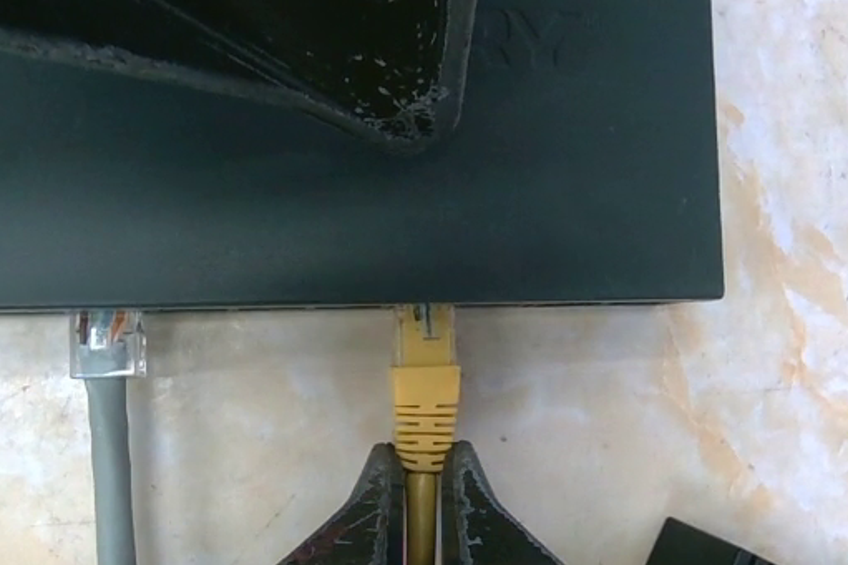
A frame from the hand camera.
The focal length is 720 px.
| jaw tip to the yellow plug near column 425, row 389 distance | 1.8 centimeters |
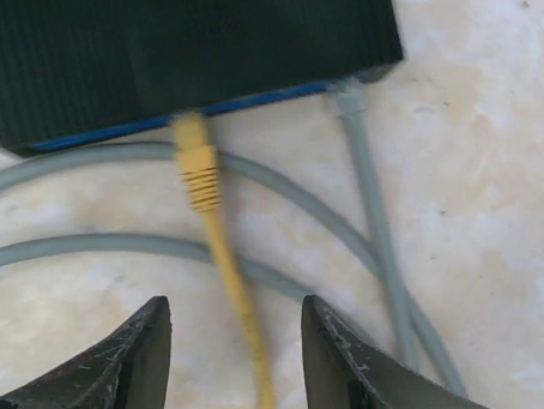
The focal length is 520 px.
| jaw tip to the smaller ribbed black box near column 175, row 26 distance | 9.2 centimeters |
